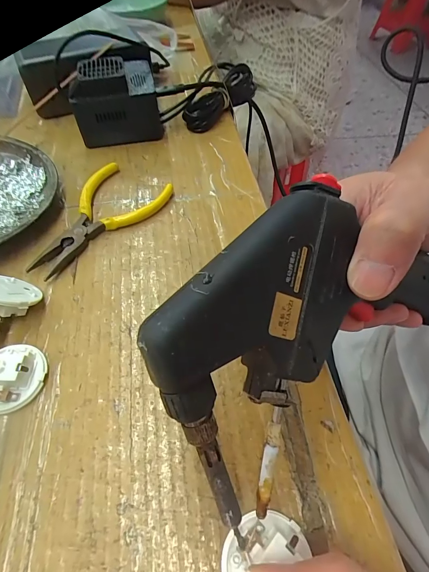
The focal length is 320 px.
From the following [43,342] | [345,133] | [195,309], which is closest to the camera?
[195,309]

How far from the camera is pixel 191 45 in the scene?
17.27 inches

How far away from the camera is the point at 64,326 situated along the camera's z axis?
20.1 cm

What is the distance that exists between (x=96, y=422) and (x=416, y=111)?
2387 millimetres

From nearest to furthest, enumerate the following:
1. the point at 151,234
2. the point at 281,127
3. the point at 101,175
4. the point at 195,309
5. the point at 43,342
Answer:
the point at 195,309
the point at 43,342
the point at 151,234
the point at 101,175
the point at 281,127

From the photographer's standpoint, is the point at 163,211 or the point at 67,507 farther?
the point at 163,211

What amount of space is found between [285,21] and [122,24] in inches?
16.09

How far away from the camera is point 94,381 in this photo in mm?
182

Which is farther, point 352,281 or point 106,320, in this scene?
point 106,320

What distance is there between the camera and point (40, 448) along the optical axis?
16.2 cm

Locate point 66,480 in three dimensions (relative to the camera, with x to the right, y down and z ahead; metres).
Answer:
(-0.072, 0.095, 0.155)

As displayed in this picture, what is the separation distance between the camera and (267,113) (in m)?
0.689

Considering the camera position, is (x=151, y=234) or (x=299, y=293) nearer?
(x=299, y=293)

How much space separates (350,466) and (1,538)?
16.6 cm

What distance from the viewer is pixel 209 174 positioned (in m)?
0.291

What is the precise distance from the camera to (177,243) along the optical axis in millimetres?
245

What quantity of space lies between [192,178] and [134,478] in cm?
23.2

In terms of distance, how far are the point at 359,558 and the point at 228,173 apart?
27.3 centimetres

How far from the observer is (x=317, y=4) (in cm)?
60.7

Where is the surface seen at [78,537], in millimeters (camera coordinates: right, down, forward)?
(-61, 113, 143)

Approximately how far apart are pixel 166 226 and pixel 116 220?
0.039 metres

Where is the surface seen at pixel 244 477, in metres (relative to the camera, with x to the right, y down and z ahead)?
(0.015, 0.095, 0.158)

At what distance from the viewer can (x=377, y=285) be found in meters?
0.137
